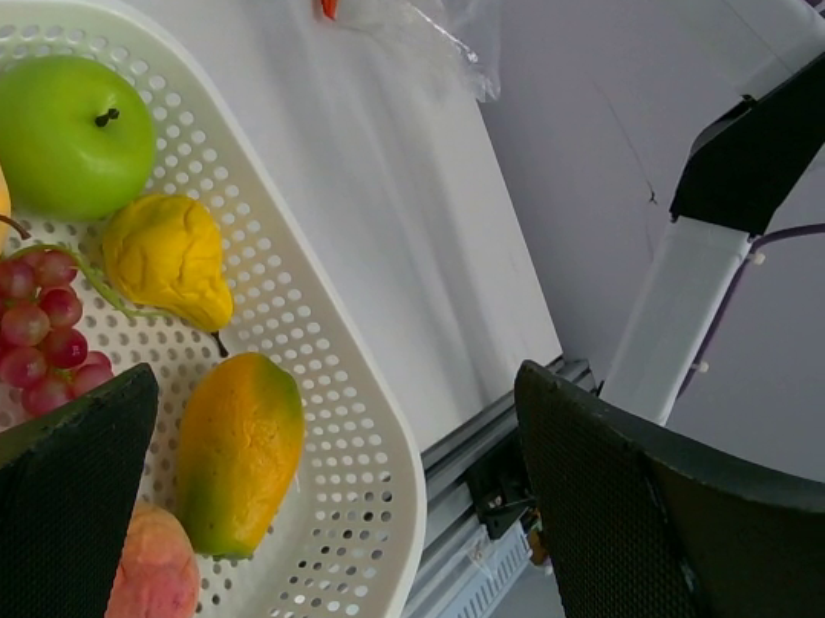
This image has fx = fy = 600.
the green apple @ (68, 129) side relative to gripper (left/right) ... left
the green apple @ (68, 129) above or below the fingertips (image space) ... above
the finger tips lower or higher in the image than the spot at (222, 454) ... higher
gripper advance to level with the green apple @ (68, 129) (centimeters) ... 14.5
